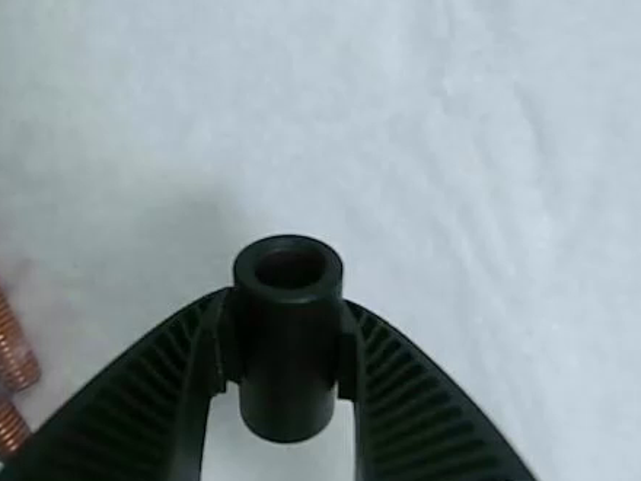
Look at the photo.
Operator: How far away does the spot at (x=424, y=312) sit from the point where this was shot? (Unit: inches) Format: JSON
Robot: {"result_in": 5.8}
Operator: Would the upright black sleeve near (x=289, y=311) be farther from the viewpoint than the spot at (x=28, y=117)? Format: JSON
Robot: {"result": false}
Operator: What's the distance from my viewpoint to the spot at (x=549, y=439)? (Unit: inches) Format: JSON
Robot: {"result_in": 5.9}
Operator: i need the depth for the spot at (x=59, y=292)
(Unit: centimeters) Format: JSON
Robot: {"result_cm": 15.3}
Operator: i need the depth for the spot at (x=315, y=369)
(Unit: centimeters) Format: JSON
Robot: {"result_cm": 12.5}
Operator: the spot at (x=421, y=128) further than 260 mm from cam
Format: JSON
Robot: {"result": false}
